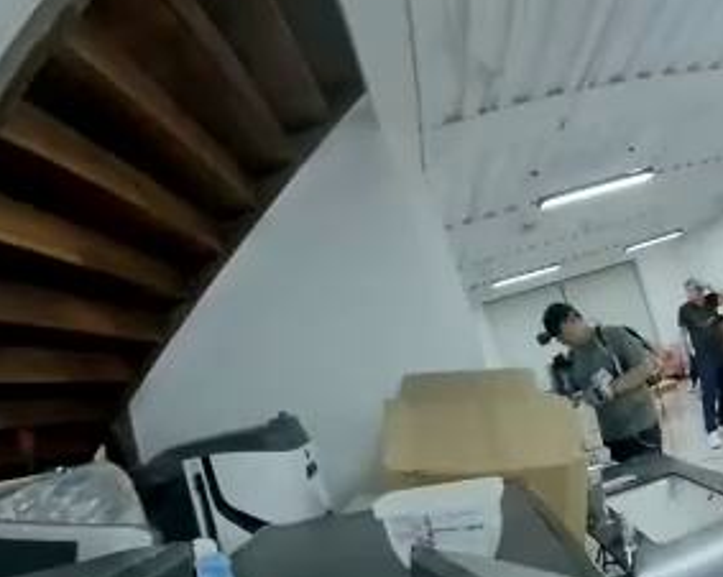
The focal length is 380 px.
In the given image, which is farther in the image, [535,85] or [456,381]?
[535,85]

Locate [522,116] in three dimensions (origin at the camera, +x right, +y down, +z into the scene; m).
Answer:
(1.100, -1.184, 2.559)

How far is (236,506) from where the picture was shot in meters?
1.097

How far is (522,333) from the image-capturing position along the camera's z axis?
5.067 meters

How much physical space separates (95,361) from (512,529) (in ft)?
5.958

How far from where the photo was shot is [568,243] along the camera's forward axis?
4.892 meters

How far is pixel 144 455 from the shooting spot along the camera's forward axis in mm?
1754

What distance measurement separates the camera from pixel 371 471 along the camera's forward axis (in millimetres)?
1657

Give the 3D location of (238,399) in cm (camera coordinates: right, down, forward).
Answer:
(-59.3, 53.5, 174.7)

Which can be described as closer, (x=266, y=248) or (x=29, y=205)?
(x=29, y=205)

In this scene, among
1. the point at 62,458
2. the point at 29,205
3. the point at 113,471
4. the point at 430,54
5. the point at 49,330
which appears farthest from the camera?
the point at 430,54

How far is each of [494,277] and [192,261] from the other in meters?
3.949

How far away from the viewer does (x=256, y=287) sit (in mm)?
1828

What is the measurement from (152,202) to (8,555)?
4.770ft

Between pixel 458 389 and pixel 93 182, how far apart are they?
1523 millimetres

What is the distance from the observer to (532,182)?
12.426ft

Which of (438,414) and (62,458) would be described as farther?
(62,458)

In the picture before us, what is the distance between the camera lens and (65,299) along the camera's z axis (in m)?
1.230

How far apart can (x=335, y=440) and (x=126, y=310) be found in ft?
3.830

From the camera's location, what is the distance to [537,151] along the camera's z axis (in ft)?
10.512

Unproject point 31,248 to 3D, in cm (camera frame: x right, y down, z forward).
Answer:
(-99.2, -16.6, 93.3)

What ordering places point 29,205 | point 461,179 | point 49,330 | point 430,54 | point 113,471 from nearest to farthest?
1. point 113,471
2. point 29,205
3. point 49,330
4. point 430,54
5. point 461,179

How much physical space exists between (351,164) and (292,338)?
2.988 ft
